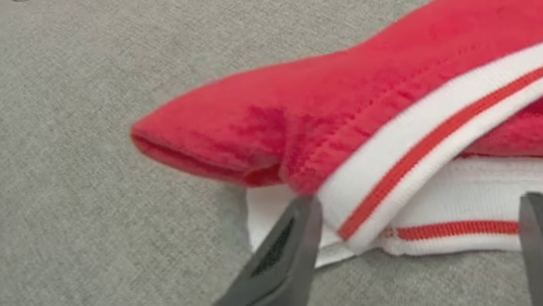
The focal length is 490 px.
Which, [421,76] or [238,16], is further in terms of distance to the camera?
[238,16]

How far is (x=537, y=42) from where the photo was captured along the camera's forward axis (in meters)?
0.100

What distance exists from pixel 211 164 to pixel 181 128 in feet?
0.036

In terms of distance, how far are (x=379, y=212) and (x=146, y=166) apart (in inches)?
4.35

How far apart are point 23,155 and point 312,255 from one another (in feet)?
0.569

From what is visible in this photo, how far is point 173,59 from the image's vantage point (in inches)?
9.44

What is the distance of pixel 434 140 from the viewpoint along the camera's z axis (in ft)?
0.329

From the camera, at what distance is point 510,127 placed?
0.102m

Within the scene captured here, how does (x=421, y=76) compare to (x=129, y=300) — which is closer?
(x=421, y=76)

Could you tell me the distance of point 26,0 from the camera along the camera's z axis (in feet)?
1.190

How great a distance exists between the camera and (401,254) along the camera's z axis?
0.422ft

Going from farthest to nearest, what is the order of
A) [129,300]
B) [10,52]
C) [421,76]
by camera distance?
[10,52]
[129,300]
[421,76]

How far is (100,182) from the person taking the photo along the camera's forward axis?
0.200 meters

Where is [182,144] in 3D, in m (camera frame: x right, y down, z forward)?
(-0.020, -0.002, 0.127)

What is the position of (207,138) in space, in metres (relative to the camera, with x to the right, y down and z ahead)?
(-0.014, -0.004, 0.123)

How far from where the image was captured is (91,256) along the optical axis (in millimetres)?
178

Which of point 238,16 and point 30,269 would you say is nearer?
point 30,269

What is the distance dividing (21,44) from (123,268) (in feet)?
0.634

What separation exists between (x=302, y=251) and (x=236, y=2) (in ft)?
0.638

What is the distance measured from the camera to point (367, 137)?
0.106m

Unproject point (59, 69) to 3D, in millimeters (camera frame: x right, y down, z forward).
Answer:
(-100, -42, 272)

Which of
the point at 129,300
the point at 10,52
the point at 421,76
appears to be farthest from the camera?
the point at 10,52
